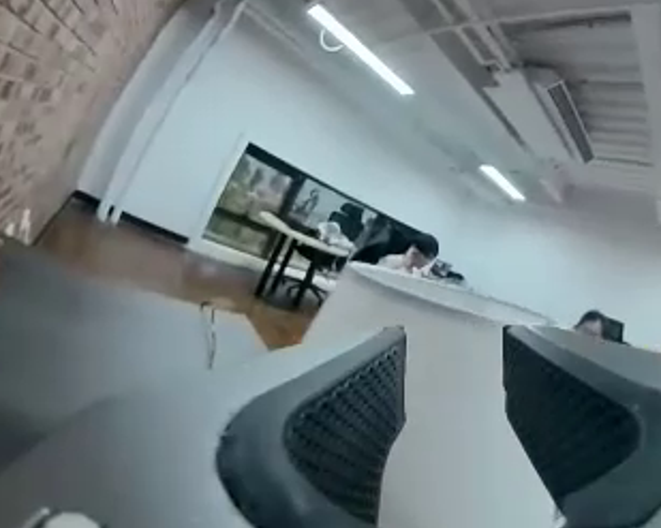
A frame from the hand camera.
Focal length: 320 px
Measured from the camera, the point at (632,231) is 326.3 centimetres away.
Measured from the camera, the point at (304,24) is 271.3 centimetres away.
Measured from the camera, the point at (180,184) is 349.5 centimetres away.
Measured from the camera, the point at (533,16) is 122.8 centimetres away.
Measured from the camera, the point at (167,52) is 286.5 centimetres away.
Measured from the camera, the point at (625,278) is 328.8 centimetres away.
